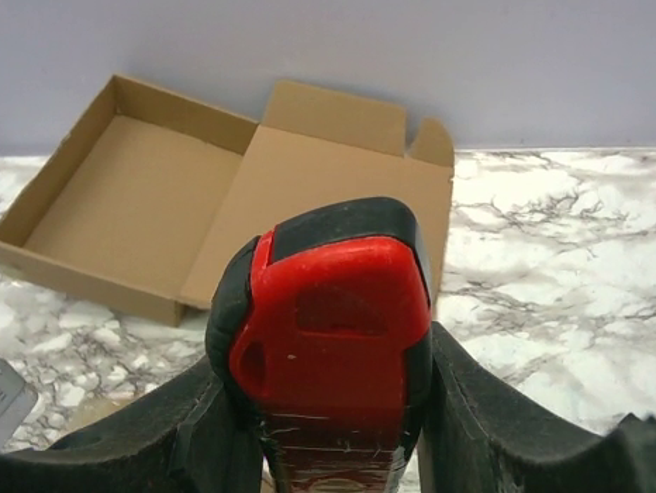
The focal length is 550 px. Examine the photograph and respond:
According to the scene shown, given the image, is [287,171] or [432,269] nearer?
[432,269]

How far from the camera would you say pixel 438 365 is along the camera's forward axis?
0.105 m

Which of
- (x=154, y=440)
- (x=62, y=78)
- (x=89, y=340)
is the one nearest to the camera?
(x=154, y=440)

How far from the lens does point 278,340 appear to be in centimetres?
9.1

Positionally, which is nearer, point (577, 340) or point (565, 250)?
point (577, 340)

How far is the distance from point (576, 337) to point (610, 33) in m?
0.312

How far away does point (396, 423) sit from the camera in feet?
0.357

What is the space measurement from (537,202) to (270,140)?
316 mm

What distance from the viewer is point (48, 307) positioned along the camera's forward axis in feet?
2.036

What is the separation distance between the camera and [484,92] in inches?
24.54

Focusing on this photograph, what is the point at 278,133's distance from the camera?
0.672 m

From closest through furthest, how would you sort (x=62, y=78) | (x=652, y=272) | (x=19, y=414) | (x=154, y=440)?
(x=154, y=440), (x=19, y=414), (x=652, y=272), (x=62, y=78)

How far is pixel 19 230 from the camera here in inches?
22.51

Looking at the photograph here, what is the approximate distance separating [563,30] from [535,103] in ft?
0.297

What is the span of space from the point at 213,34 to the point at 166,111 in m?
0.121

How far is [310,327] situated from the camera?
8.9 cm

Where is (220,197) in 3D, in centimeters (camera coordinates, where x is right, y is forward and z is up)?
(-12.8, 67.6, 5.8)

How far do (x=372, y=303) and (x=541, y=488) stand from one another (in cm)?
4.5

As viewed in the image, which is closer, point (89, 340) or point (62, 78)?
point (89, 340)

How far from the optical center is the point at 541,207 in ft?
1.964

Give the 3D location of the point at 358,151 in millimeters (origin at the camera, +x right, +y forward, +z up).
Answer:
(37, 662, 113)

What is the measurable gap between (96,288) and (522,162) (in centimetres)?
48.7

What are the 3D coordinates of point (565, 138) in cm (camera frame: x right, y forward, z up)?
(28.8, 65.2, 13.1)
